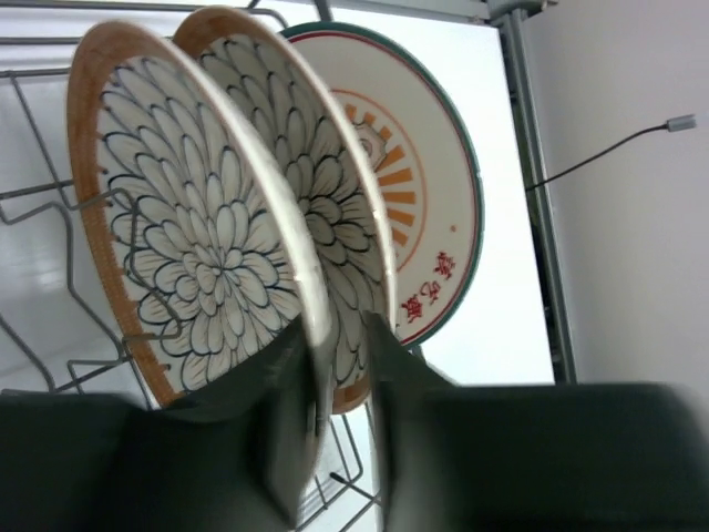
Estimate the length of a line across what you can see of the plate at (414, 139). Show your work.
Actual size ≈ 15.2 cm
Edge pixels: (353, 26), (458, 304)
Size in the image = sqrt((458 - 353)^2 + (304 - 26)^2) = 297 px
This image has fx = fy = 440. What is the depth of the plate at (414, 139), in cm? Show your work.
Distance from the camera = focal length * actual size / size in the image = 440 * 15.2 / 297 = 22.5 cm
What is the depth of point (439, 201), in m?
0.23
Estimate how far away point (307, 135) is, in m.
0.21
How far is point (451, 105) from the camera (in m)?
0.20
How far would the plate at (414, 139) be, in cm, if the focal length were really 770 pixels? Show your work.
Distance from the camera = focal length * actual size / size in the image = 770 * 15.2 / 297 = 39.4 cm
